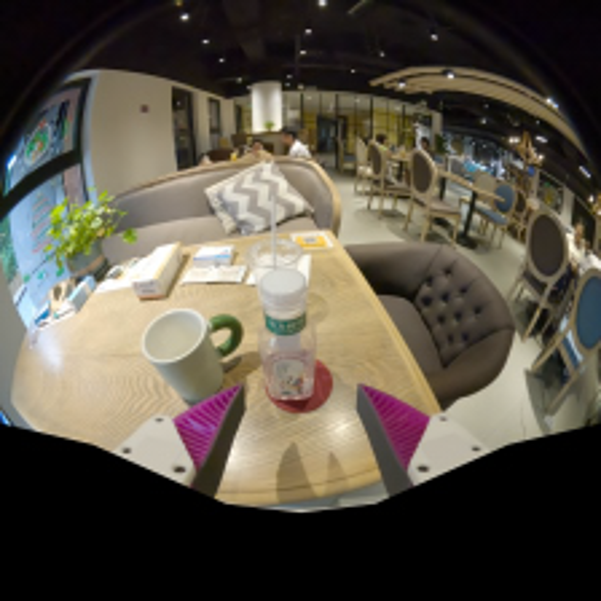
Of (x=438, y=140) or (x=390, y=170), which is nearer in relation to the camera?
(x=390, y=170)

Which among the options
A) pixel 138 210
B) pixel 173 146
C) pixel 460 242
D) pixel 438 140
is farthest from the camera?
pixel 438 140

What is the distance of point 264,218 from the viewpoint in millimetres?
1156

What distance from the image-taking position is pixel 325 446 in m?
0.229

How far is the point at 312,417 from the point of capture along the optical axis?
0.854ft

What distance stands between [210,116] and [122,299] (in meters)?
5.336

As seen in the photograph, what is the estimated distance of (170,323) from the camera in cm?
26.6

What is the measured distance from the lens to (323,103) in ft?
14.017

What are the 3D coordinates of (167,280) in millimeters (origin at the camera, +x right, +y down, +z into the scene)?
(-295, -43, 459)

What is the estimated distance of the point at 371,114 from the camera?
4.344 m

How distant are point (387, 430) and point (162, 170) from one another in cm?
343.4

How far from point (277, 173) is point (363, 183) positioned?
3567mm

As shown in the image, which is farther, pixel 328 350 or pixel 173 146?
pixel 173 146

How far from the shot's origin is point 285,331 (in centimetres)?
20.9

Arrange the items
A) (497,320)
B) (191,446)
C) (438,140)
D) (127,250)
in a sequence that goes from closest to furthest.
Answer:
(191,446) → (497,320) → (127,250) → (438,140)

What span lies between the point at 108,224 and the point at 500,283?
9.567ft

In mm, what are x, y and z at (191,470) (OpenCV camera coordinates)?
(-41, 64, 62)

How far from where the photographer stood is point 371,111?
429.5 cm

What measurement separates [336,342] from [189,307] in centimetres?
28.2

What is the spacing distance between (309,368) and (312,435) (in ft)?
0.281

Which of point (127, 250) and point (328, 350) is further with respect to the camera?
point (127, 250)

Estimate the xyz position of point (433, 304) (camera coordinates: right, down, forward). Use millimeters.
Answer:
(452, 16, 712)

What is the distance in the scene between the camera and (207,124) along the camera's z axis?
3.441 m
